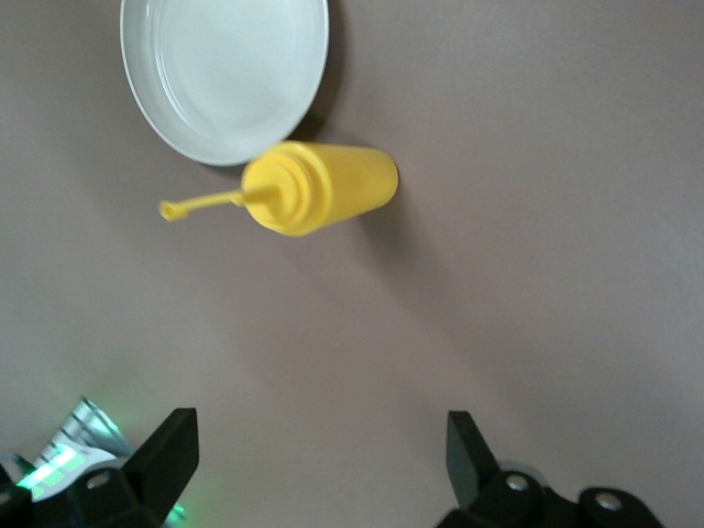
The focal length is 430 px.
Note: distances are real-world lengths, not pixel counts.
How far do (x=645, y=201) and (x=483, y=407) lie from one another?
0.19m

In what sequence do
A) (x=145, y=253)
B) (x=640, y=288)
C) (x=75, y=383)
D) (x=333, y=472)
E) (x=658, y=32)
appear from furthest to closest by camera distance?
(x=75, y=383), (x=145, y=253), (x=333, y=472), (x=640, y=288), (x=658, y=32)

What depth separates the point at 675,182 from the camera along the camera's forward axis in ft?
0.88

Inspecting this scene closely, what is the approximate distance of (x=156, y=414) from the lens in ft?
1.64

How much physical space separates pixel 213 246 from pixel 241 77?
158 mm

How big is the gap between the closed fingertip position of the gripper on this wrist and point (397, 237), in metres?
0.20

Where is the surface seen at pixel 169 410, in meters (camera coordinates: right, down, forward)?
(-0.215, 0.168, 0.491)

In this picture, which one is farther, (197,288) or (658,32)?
(197,288)

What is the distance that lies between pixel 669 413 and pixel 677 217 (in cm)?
14.0

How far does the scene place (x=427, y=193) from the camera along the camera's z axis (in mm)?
327

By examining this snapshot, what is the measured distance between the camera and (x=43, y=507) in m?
0.10

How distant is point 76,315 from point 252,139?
1.116ft

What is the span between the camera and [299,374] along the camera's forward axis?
1.349 feet

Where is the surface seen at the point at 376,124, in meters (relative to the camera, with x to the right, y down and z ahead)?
(0.017, -0.109, 0.330)

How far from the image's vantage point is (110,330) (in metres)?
0.50

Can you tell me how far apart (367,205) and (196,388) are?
0.31 metres

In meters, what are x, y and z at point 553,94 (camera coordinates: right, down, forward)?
(0.133, -0.115, 0.283)

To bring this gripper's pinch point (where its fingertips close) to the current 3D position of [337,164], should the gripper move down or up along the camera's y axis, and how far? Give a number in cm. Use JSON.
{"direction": "up", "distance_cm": 11.5}

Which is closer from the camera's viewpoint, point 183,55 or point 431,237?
point 431,237

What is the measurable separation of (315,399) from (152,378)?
21.1cm

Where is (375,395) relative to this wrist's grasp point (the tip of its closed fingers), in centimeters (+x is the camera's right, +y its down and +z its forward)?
(2.9, 5.7, 22.0)

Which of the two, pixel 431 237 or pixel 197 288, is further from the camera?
pixel 197 288

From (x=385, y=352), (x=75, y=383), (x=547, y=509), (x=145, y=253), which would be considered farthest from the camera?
(x=75, y=383)

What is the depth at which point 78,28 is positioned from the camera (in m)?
0.42

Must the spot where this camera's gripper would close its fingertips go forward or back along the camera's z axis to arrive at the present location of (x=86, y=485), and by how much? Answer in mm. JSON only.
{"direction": "back", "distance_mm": 61}

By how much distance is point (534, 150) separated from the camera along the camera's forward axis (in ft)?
0.97

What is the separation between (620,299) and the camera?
0.29 metres
